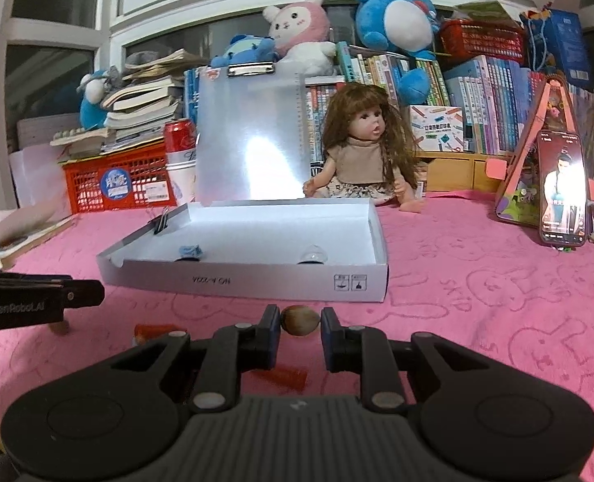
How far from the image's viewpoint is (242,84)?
1.877 ft

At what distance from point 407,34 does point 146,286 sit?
27.41 inches

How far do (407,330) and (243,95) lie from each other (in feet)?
1.81

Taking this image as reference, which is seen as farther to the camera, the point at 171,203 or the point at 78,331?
the point at 171,203

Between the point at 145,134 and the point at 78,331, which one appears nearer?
the point at 78,331

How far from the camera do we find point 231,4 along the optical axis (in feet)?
2.18

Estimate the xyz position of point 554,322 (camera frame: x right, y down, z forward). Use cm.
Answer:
(22.0, 7.1, 18.4)

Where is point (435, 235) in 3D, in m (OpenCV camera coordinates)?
(0.189, -0.007, 0.388)

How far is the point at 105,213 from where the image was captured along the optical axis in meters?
0.64

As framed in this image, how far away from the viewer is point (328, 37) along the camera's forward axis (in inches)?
24.36

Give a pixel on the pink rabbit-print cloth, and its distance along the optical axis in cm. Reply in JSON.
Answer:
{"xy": [487, 306], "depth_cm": 22.7}

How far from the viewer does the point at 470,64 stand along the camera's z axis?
0.52 meters

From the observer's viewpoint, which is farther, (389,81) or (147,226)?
(389,81)

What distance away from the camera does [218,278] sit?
0.26 metres

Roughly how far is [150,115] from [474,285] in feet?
2.19

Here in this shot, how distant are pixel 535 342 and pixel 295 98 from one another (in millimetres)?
574

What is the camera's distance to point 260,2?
0.66 m

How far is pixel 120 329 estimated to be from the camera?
0.743 feet
